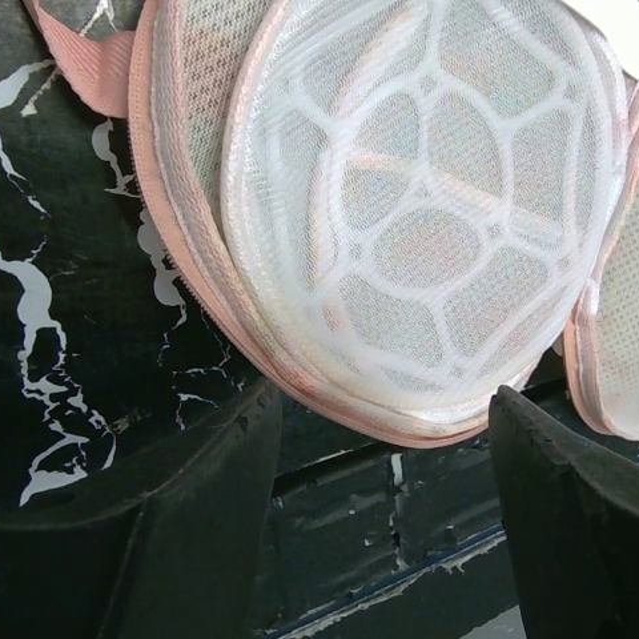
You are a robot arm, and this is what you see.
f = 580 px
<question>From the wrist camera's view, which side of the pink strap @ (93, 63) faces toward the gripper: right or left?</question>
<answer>Right</answer>
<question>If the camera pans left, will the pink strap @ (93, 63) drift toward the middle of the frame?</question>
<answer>Yes</answer>
